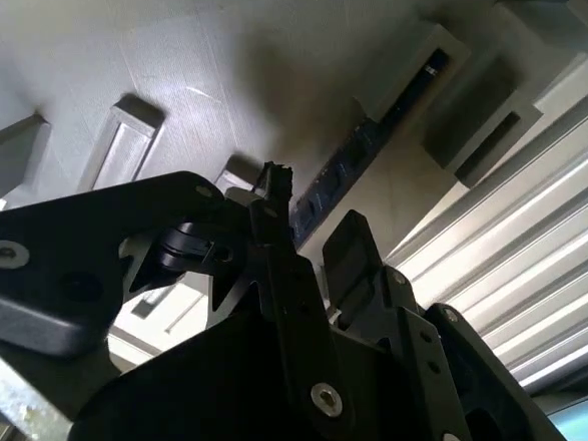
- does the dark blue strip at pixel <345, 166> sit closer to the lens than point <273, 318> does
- nope
